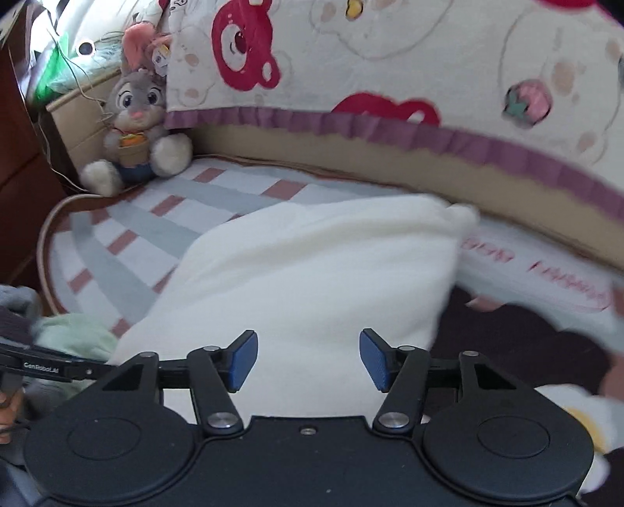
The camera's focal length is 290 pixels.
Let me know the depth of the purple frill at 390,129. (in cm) 41.8 centimetres
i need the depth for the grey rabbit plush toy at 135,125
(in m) 0.583 metres
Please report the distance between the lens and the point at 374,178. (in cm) 49.9 centimetres
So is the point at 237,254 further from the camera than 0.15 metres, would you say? Yes
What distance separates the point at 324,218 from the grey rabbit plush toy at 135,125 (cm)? 62.9 centimetres
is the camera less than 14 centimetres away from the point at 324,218 No
